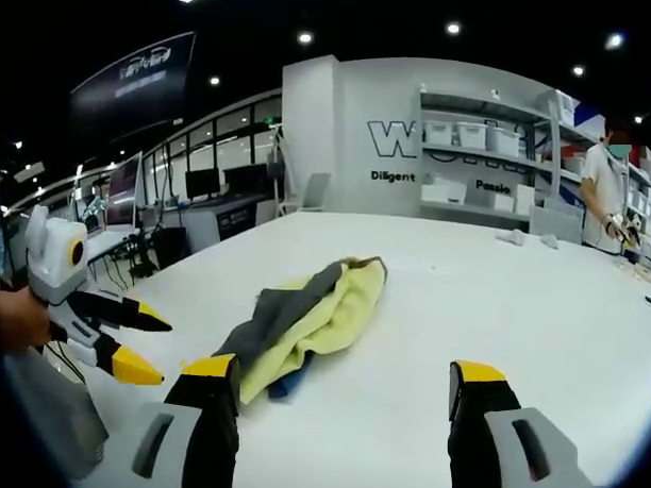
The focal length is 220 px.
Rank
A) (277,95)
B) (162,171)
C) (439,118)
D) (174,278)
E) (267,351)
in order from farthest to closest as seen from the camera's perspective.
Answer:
(162,171), (277,95), (439,118), (174,278), (267,351)

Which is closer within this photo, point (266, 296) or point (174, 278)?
point (266, 296)

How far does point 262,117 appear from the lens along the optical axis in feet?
11.070

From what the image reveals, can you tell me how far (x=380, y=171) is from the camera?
256.6 centimetres

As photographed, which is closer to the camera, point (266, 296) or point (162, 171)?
point (266, 296)

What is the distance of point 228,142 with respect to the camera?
12.374ft

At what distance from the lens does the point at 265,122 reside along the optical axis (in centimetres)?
337.8

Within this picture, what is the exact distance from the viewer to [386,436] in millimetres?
147

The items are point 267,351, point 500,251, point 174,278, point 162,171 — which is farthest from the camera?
point 162,171

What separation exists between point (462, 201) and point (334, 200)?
1.511 metres

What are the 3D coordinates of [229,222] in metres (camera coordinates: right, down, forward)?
(-1.011, -0.234, 2.211)

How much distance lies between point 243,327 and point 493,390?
11.67 inches

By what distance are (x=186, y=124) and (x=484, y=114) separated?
5.588 m

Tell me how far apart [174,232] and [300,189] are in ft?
5.236

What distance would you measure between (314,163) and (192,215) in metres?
1.507

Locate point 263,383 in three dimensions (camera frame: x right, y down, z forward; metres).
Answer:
(-0.067, 0.144, 0.196)

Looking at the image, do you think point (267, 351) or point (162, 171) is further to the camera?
point (162, 171)

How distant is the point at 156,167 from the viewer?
4771mm

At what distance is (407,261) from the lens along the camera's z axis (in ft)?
1.770

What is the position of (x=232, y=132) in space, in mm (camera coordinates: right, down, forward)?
(-1788, -2159, 3672)

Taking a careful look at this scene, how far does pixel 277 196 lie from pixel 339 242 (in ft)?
7.188

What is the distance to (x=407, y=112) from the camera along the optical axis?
2.214 meters

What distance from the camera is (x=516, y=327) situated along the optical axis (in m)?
0.251
